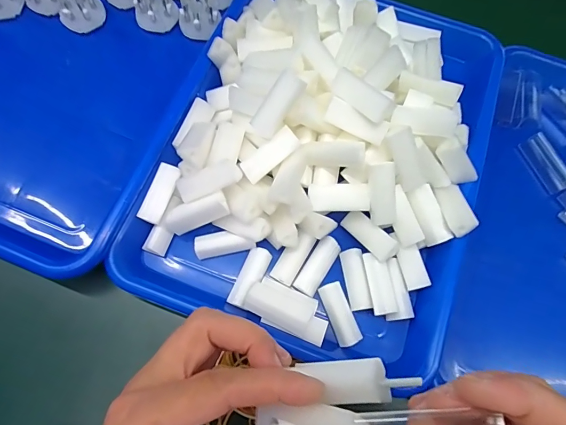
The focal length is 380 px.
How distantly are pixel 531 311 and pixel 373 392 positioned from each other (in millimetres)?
217

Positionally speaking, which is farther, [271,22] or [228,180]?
[271,22]

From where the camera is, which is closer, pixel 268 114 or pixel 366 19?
pixel 268 114

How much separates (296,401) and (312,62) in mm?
235

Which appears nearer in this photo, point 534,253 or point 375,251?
point 375,251

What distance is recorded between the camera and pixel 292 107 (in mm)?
266

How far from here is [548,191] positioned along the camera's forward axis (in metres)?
0.340

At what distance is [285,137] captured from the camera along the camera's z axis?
27.8cm

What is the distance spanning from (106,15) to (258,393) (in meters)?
0.358

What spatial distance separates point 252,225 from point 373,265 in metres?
0.096

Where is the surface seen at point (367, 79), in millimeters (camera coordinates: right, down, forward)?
(63, -98, 281)

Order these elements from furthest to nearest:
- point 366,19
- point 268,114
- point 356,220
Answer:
point 366,19 > point 356,220 > point 268,114

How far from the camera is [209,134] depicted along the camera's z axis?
29.1cm

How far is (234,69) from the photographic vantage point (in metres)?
0.307

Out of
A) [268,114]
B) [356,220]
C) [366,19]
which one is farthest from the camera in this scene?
[366,19]

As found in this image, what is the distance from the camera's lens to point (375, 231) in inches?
11.24

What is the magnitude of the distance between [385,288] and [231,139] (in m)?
0.163

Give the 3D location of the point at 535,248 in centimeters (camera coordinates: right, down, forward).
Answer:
(21.6, 3.0, 32.5)

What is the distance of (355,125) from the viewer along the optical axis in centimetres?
27.1

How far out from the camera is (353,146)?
0.270 m

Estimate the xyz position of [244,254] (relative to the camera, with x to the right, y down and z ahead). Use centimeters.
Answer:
(-3.0, 3.3, 29.7)

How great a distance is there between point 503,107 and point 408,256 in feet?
0.582

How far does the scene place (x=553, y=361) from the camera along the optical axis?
0.298 metres
